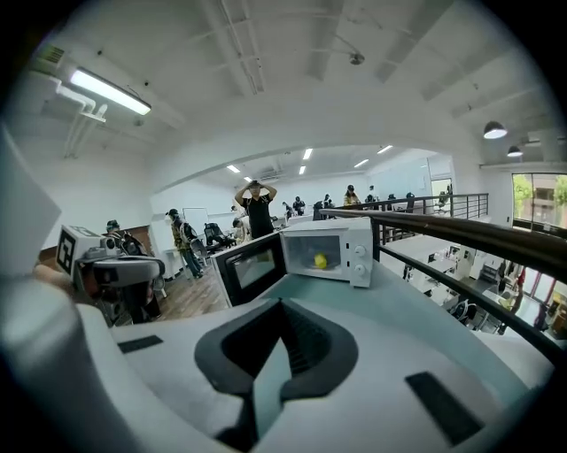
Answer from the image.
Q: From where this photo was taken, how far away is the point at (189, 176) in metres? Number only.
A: 2.16
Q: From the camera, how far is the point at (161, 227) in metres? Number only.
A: 2.48
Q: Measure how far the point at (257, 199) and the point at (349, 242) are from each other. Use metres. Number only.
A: 1.75
